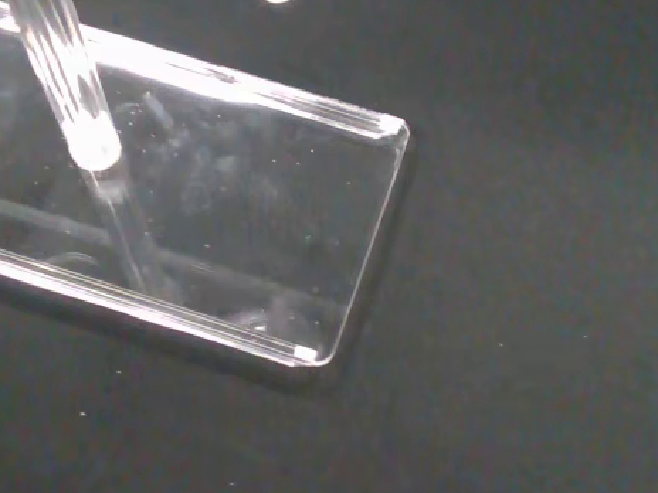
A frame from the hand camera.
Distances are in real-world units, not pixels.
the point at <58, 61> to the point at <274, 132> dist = 86 millimetres
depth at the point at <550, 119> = 315 millimetres
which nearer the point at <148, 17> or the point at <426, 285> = the point at <426, 285>
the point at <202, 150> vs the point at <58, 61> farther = the point at <202, 150>
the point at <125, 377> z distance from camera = 269 millimetres
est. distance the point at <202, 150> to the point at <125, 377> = 83 millimetres
